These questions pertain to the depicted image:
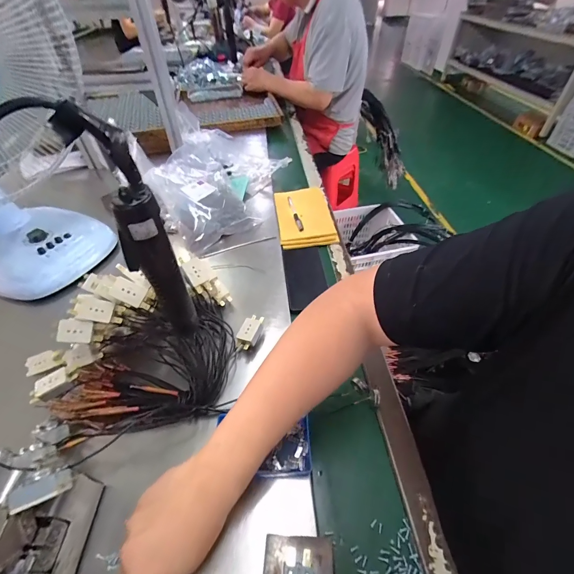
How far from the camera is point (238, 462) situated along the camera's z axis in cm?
28.5

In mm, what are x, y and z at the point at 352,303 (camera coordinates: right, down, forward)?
(68, 17, 314)

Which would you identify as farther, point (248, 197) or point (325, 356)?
point (248, 197)

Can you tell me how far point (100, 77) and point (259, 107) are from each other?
1.978ft

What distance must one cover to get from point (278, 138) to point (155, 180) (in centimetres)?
59.1

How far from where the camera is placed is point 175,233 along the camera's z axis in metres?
0.697

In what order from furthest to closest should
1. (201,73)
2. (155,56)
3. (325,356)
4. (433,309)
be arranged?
(201,73), (155,56), (325,356), (433,309)

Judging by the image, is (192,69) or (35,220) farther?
(192,69)

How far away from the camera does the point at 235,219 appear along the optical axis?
67.4cm

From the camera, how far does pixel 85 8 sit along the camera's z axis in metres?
0.725

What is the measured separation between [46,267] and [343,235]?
141.3cm

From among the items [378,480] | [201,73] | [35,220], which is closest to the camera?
[378,480]

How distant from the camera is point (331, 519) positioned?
0.345 metres

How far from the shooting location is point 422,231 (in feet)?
4.862

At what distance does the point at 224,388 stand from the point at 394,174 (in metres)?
2.276

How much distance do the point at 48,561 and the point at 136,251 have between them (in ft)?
0.947

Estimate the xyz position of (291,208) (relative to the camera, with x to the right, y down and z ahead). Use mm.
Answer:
(10, -194, 754)

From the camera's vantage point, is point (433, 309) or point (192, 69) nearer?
point (433, 309)

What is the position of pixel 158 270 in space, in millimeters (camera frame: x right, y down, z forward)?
(-132, -17, 313)

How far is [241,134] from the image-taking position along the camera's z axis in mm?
1146

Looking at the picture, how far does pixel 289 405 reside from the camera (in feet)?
1.001

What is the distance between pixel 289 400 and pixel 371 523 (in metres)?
0.178

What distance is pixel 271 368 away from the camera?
0.314m
